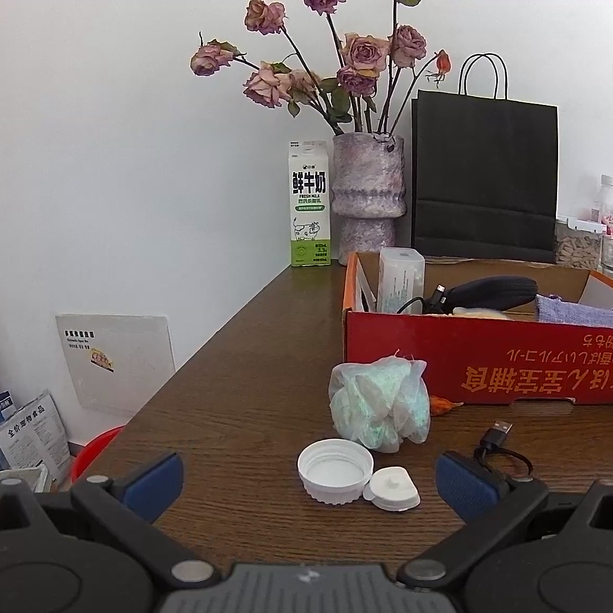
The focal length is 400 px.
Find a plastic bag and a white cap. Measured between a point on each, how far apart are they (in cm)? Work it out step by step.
Plastic bag: at (380, 403), depth ~ 21.3 cm
White cap: at (335, 470), depth ~ 21.1 cm
Difference across the image ~ 4.4 cm
Depth difference = 21.3 - 21.1 = 0.2 cm
Straight-line distance = sqrt(difference across the image**2 + depth difference**2) = sqrt(4.4**2 + 0.2**2) = 4.4 cm
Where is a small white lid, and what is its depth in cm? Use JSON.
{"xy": [392, 489], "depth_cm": 20.4}
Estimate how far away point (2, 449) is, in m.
0.97
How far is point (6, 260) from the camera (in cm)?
100.6
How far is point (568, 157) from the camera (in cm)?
60.6
